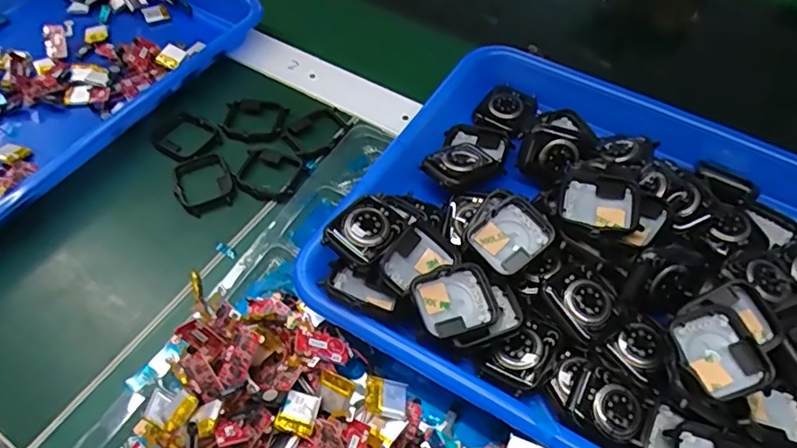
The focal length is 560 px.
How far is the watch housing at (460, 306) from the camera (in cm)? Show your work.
Endpoints: (420, 317), (491, 290)
Actual size ≈ 4.0 cm
Apparent size = sqrt((491 - 420)^2 + (317 - 290)^2) = 76 px
Depth = focal length * actual size / apparent size = 560 * 4.0 / 76 = 29.5 cm
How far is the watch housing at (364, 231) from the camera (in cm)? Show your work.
Endpoints: (386, 204), (338, 255)
Actual size ≈ 3.9 cm
Apparent size = sqrt((386 - 338)^2 + (255 - 204)^2) = 70 px
Depth = focal length * actual size / apparent size = 560 * 3.9 / 70 = 31.2 cm
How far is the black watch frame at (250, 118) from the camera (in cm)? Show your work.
Endpoints: (223, 121), (285, 121)
Actual size ≈ 4.6 cm
Apparent size = 285 - 223 = 62 px
Depth = focal length * actual size / apparent size = 560 * 4.6 / 62 = 41.5 cm
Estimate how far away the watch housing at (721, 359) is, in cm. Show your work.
Endpoints: (688, 313), (748, 393)
Actual size ≈ 4.8 cm
Apparent size = sqrt((748 - 688)^2 + (393 - 313)^2) = 100 px
Depth = focal length * actual size / apparent size = 560 * 4.8 / 100 = 26.9 cm
